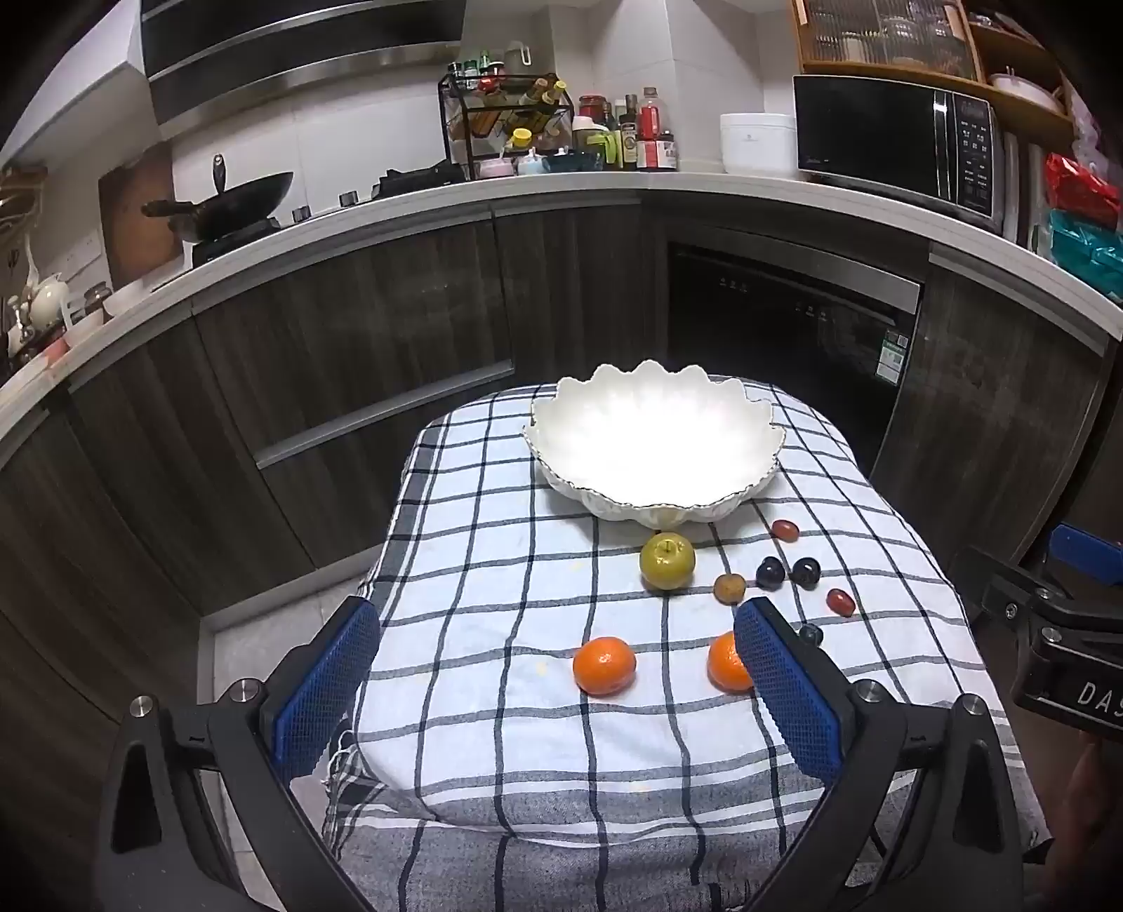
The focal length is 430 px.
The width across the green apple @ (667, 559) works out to 4.6 centimetres.
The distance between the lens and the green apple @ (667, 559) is 33.6 centimetres.
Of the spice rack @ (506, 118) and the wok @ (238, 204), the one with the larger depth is the spice rack.
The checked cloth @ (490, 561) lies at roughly 39.8 centimetres from the camera.
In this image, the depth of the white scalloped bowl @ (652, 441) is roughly 52.6 centimetres.
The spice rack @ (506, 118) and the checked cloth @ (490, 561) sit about 121.0 centimetres from each other.
